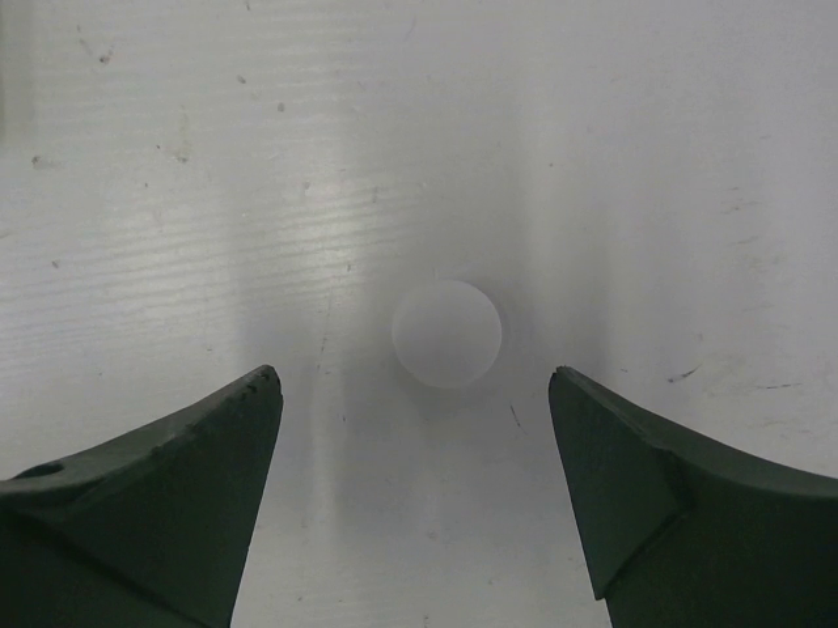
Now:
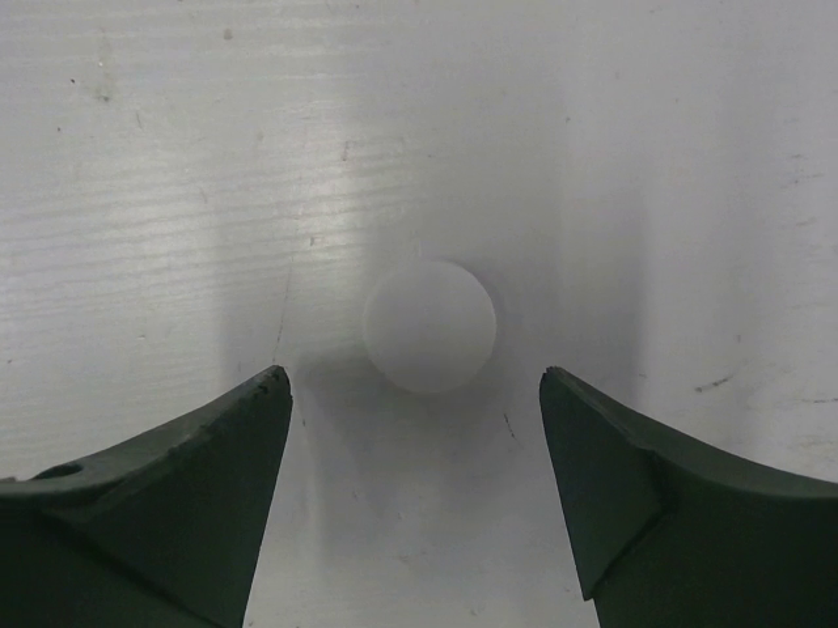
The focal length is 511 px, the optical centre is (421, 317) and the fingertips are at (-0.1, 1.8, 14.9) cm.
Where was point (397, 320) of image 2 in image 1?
[420, 329]
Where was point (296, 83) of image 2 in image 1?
[335, 143]
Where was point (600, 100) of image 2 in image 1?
[575, 149]
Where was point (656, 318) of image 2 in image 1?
[631, 322]
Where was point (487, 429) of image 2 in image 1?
[497, 419]
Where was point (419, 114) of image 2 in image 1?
[433, 164]
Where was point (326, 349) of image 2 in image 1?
[362, 356]
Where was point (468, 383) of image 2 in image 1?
[480, 380]
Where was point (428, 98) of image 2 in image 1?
[440, 152]
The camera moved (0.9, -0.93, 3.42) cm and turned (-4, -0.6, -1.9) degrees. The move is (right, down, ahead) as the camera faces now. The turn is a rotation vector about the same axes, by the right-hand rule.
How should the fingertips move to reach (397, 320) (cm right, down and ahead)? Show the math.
In image 1: (420, 329)
Lens distortion: small
Corrected for the turn = (420, 329) rotated by (4, 0.6, 1.9) degrees = (426, 293)
Parallax in x = 426 - 397 = 29 px
Pixels from centre = 426 - 421 = 5 px
Depth = (focal length · move right - pixels from centre · move ahead) / parallax = (511 · 0.9 - 5 · 3.42) / 29 = (459.9 - 17.1) / 29 = 442.8 / 29 = 15.3 cm
Right of the camera = (x - centre x) · depth / focal length = (397 - 421) · 15.3 / 511 = -0.7 cm
Down from the camera = (y - centre y) · depth / focal length = (320 - 317) · 15.3 / 511 = 0.1 cm
Offset = (right, down, depth) - fingertips = (-0.7, 0.1, 15.3) - (-0.1, 1.8, 14.9) = (-0.6, -1.7, 0.4) cm
Between the fingers? no
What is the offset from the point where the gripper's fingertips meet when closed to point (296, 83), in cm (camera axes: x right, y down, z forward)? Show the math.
In image 1: (335, 143)
Lens distortion: small
Corrected for the turn = (335, 143) rotated by (4, 0.6, 1.9) degrees = (345, 100)
Parallax in x = 345 - 296 = 49 px
Pixels from centre = 345 - 421 = -76 px
Depth = (focal length · move right - pixels from centre · move ahead) / parallax = (511 · 0.9 - (-76) · 3.42) / 49 = (459.9 - (-259.92)) / 49 = 719.82 / 49 = 14.7 cm
Right of the camera = (x - centre x) · depth / focal length = (296 - 421) · 14.7 / 511 = -3.6 cm
Down from the camera = (y - centre y) · depth / focal length = (83 - 317) · 14.7 / 511 = -6.7 cm
Offset = (right, down, depth) - fingertips = (-3.6, -6.7, 14.7) - (-0.1, 1.8, 14.9) = (-3.5, -8.5, -0.2) cm
Between the fingers? no
